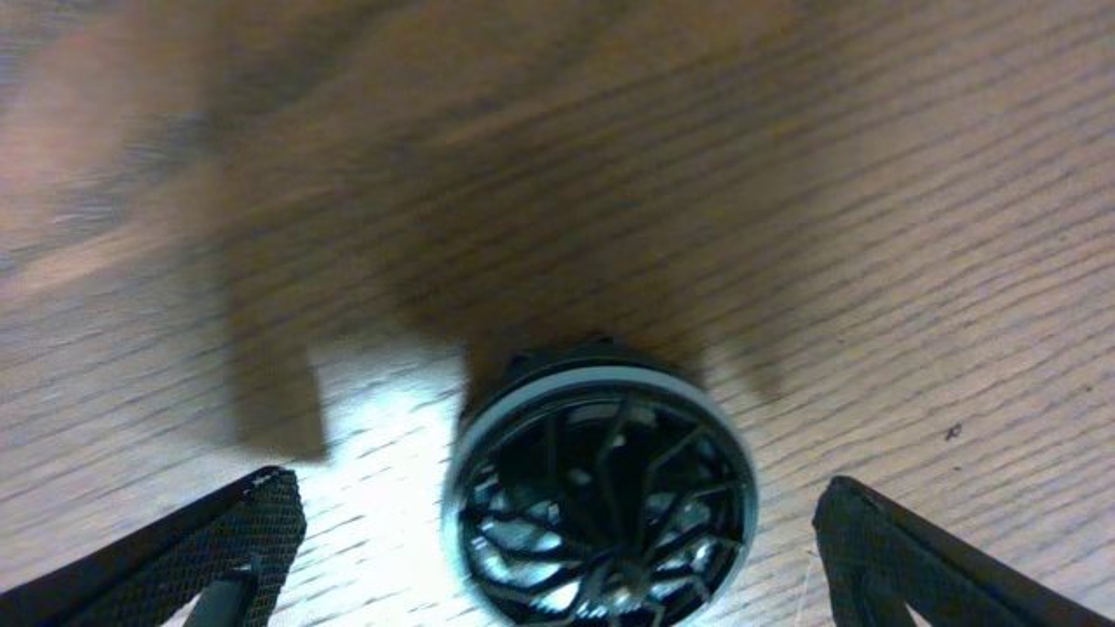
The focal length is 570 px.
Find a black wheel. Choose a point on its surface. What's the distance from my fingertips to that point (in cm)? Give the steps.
Where the fingertips would meet: at (551, 518), depth ≈ 9.5 cm
Black wheel: at (601, 498), depth ≈ 8.6 cm
Ahead = object depth - fingertip depth = 8.6 - 9.5 = -0.9 cm
Right of the fingertips ≈ 0.8 cm
Down from the fingertips ≈ -0.6 cm
Total distance = √(ahead² + right² + down²) = √((-0.9)² + 0.8² + (-0.6)²) = 1.3 cm
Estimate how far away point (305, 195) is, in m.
0.09
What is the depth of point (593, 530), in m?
0.09
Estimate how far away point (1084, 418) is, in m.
0.12
